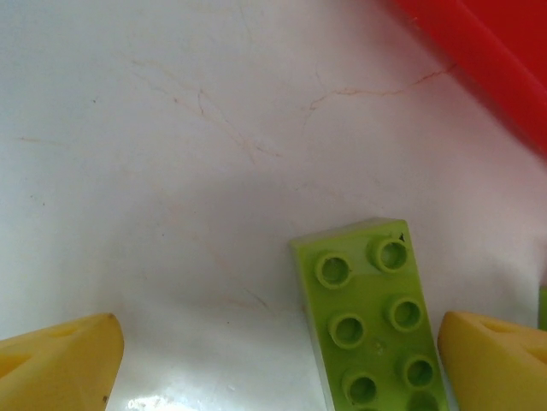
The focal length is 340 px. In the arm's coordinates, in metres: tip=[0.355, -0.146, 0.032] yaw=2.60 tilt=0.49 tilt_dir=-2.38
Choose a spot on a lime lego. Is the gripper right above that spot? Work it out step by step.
Lime lego: pixel (372, 318)
Spot straight below the gripper: (272, 313)
Error right in the image ≈ 0.023 m
Error up in the image ≈ 0.004 m
Image right, in the arm's axes = (cos(yaw), sin(yaw)) = (cos(2.60), sin(2.60)) = (-0.857, 0.516)
Image up, in the arm's axes = (-sin(yaw), cos(yaw)) = (-0.516, -0.857)
Move = error right × image right + error up × image up = 0.023 × (-0.857, 0.516) + 0.004 × (-0.516, -0.857) = (-0.022, 0.008) m
New position = tip + move = (0.355, -0.146) + (-0.022, 0.008) = (0.333, -0.138) m
Distance to move = √((-0.022)² + 0.008²) = 0.023 m
Lined up (within 0.02 m)? 0.023 ≥ 0.02, so no
